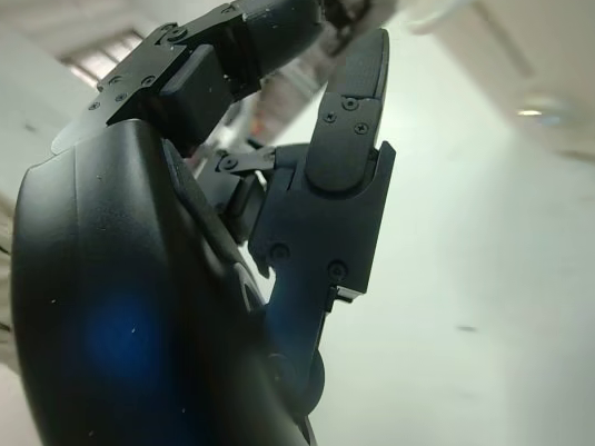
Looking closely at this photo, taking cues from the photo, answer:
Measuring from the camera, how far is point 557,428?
167 mm

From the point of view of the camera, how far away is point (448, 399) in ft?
0.710

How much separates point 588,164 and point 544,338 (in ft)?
0.369

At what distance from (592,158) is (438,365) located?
0.161 metres

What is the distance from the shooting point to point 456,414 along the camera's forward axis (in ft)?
0.685

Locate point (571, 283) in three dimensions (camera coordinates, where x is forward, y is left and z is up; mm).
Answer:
(194, -148, -32)

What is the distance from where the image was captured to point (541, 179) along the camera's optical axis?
23.6cm

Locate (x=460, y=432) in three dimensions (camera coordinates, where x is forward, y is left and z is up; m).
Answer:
(0.202, -0.092, -0.119)

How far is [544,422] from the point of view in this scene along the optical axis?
172mm

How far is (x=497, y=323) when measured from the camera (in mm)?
215

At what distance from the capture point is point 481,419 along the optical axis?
196 millimetres

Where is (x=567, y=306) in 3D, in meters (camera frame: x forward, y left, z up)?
(0.189, -0.143, -0.044)

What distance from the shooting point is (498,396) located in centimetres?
19.4

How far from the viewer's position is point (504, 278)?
0.225m
